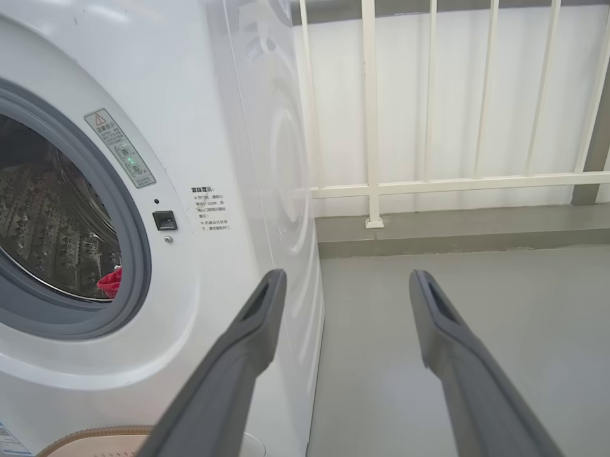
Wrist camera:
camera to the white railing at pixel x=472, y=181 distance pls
roughly 41.2 in
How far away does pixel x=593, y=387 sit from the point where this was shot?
roughly 20.8 in
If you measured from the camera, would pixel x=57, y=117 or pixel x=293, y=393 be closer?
pixel x=57, y=117
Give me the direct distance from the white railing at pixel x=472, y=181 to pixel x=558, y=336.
roughly 22.6 in
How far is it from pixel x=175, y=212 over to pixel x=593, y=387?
roughly 30.9 in
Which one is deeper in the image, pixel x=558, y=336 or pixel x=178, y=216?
pixel x=558, y=336
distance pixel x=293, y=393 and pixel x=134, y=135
roughly 15.3 in
